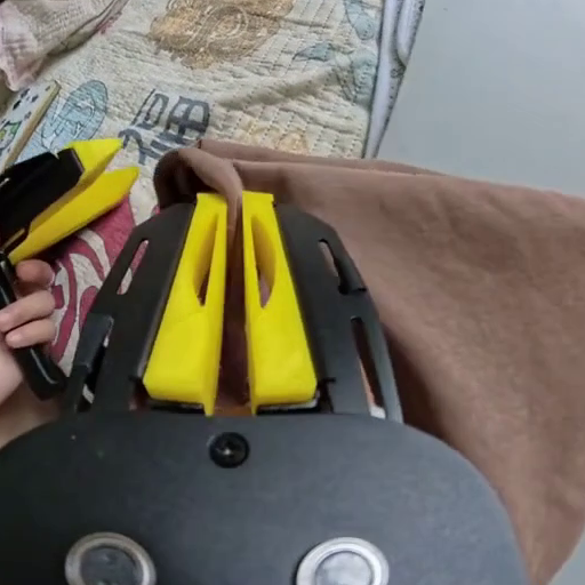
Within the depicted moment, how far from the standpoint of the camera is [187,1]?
37.6cm

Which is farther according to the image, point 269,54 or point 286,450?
point 269,54

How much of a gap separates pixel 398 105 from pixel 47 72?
0.642 metres

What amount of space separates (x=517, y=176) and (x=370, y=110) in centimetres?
15.7

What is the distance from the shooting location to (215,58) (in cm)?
34.9

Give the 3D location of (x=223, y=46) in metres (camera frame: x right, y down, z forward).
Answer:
(-0.086, -0.336, 0.350)

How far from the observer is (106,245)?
32.8cm

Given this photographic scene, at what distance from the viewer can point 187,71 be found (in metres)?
0.359

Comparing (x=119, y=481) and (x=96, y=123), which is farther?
(x=96, y=123)

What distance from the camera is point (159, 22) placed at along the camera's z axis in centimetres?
37.9

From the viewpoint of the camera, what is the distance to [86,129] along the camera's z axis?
37.4 cm

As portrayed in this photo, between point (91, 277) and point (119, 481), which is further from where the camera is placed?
point (91, 277)

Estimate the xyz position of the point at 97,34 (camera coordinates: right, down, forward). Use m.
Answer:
(-0.361, -0.473, 0.398)

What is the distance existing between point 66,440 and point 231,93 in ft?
1.226

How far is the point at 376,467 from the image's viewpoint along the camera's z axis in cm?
5.5

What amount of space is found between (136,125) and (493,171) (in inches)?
17.14

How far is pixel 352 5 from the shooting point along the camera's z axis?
0.301m

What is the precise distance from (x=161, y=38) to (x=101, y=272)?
15.31 inches

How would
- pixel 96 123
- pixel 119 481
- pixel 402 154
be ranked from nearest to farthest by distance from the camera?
pixel 119 481 → pixel 402 154 → pixel 96 123

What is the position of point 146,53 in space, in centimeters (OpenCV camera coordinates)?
(-22.4, -37.2, 37.7)

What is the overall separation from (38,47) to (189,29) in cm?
33.0

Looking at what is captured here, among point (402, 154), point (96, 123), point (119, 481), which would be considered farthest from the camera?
point (96, 123)

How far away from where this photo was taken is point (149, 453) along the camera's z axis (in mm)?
51
